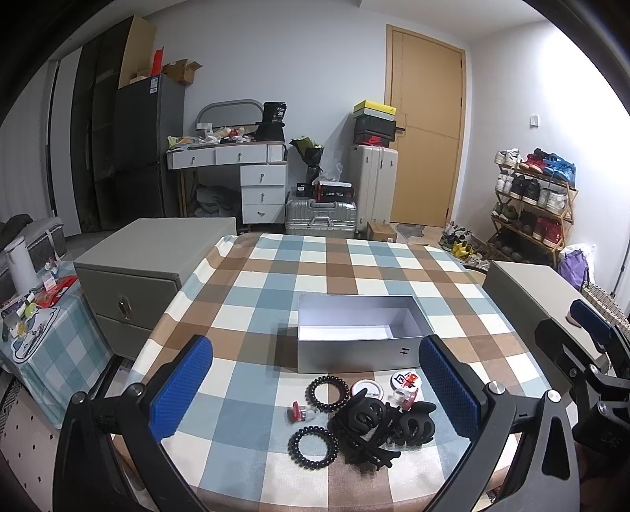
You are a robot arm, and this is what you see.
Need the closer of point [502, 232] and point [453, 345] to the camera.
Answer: point [453, 345]
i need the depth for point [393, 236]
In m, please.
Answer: 1.6 metres
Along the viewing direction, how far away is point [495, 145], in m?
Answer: 1.5 metres
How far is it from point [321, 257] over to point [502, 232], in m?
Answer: 1.7 metres
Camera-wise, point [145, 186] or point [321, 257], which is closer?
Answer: point [321, 257]
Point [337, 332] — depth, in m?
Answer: 0.4 metres
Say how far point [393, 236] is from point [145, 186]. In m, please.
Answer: 2.0 metres
